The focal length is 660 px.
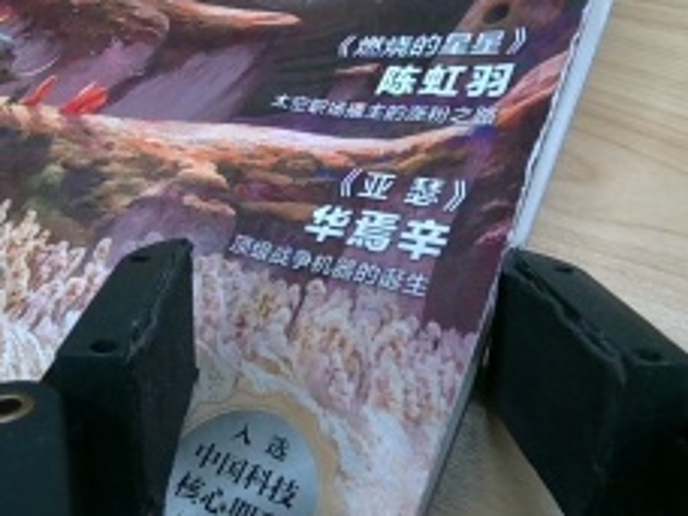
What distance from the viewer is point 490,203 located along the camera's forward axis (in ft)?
0.323

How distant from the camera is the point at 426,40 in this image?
0.125 metres

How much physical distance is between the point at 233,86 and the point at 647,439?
0.096 meters

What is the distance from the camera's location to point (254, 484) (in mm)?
84

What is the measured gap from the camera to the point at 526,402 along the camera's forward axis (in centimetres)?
8.7

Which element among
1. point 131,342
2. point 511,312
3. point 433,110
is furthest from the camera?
point 433,110

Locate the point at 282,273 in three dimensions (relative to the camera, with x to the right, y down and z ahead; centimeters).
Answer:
(-0.9, 0.2, 9.9)

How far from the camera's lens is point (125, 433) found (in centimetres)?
6.7

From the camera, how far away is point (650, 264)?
12.2 cm

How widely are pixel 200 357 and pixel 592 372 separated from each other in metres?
0.052

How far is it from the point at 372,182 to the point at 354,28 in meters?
0.045

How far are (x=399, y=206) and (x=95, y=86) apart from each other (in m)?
0.080

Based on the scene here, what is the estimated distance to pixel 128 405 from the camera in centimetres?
6.7

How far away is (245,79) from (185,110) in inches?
0.53

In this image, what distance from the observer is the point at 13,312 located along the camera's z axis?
102 mm

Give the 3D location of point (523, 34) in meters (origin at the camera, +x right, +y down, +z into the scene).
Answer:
(0.031, -0.039, 0.118)

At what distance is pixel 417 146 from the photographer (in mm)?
107

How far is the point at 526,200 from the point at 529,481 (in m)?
0.044

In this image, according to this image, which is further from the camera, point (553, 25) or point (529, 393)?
point (553, 25)

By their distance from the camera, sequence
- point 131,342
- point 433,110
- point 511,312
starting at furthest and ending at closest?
1. point 433,110
2. point 511,312
3. point 131,342

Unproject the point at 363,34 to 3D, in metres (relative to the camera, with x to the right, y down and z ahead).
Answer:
(0.004, -0.044, 0.132)

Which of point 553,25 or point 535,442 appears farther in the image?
point 553,25

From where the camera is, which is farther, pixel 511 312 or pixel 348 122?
pixel 348 122
